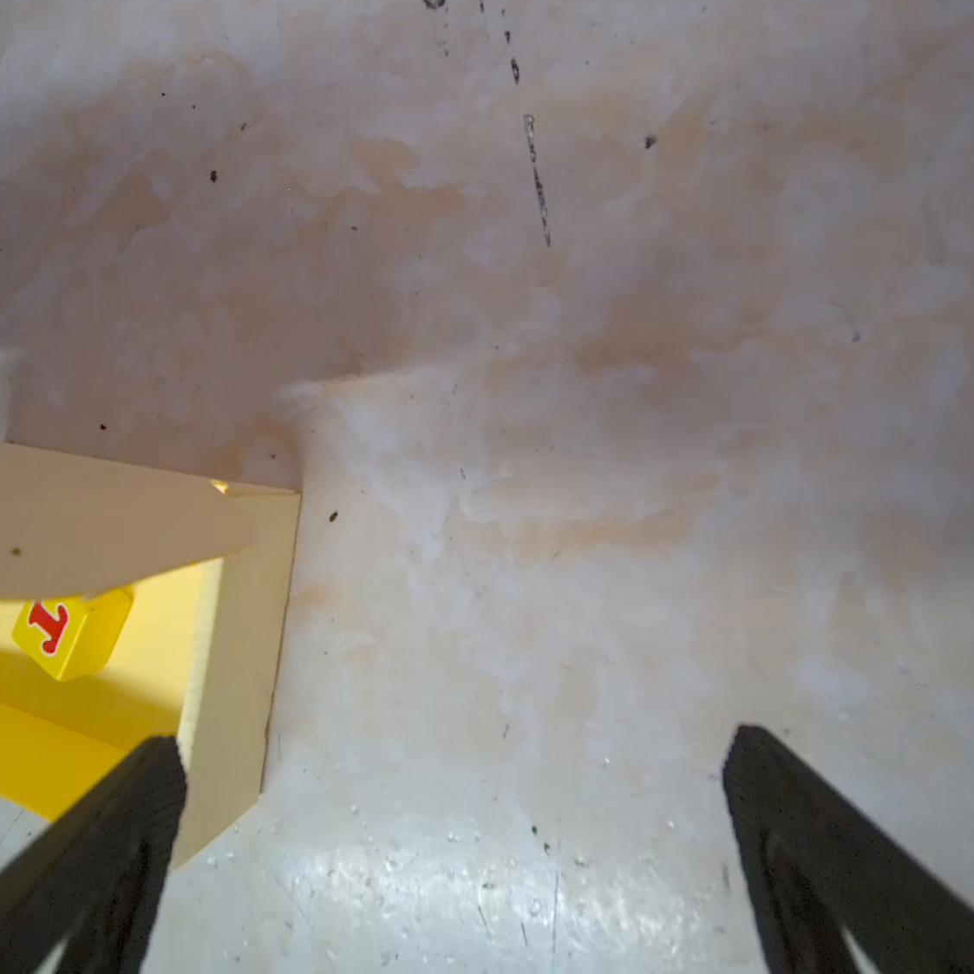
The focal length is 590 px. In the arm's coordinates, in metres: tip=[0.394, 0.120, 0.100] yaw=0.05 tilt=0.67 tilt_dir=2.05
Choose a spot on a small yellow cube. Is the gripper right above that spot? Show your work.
Small yellow cube: pixel (63, 629)
Spot straight below the gripper: (532, 657)
Offset right in the image ~ -0.165 m
Offset up in the image ~ 0.004 m
Image right, in the arm's axes = (cos(yaw), sin(yaw)) = (cos(0.05), sin(0.05)) = (0.999, 0.050)
Image up, in the arm's axes = (-sin(yaw), cos(yaw)) = (-0.050, 0.999)
Move = offset right * image right + offset up * image up = -0.165 * (0.999, 0.050) + 0.004 * (-0.050, 0.999) = (-0.165, -0.004) m
New position = tip + move = (0.394, 0.120) + (-0.165, -0.004) = (0.229, 0.116) m
Distance to move = sqrt((-0.165)**2 + (-0.004)**2) = 0.165 m
Lined up (within 0.02 m)? 0.165 >= 0.02, so no
